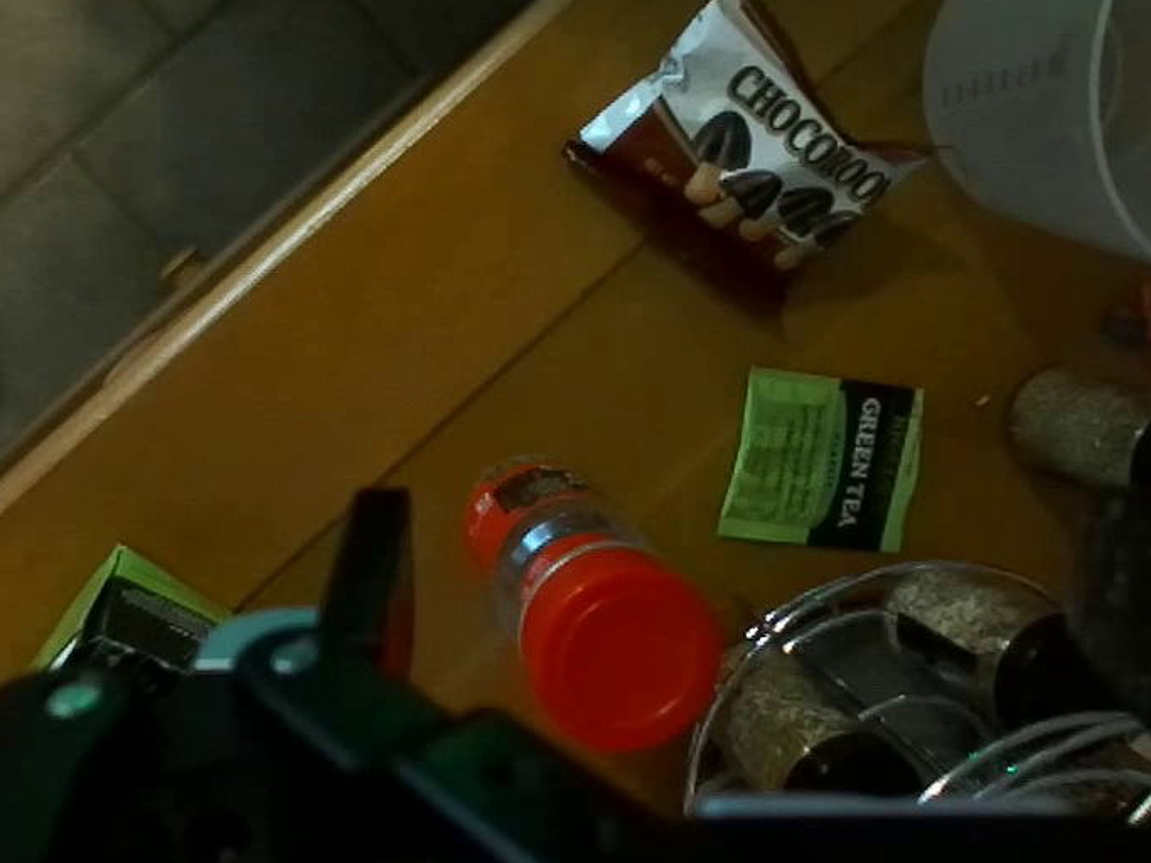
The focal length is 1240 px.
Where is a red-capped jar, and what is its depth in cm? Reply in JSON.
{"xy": [609, 621], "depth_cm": 33.2}
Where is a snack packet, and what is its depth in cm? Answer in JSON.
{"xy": [720, 154], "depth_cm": 41.9}
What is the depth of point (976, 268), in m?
0.480
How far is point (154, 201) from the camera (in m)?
1.278
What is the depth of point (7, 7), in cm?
122.3
